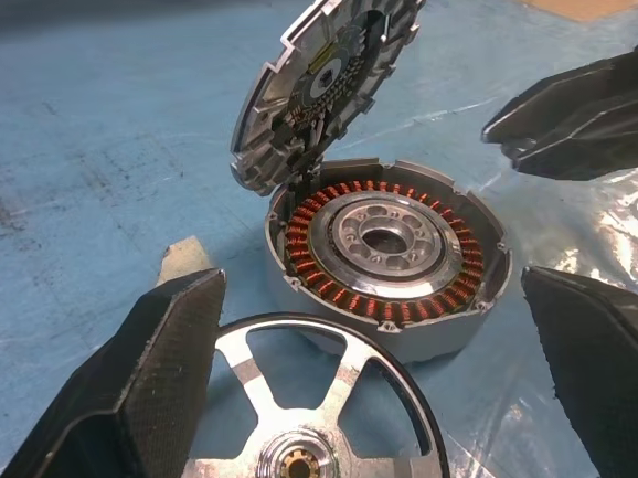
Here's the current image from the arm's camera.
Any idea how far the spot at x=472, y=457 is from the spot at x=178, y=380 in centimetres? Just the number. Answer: 10.9
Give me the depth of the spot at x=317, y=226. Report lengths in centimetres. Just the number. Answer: 17.1
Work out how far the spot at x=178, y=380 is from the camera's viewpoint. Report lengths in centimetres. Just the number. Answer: 7.6
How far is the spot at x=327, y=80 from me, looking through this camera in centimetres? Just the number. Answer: 14.8
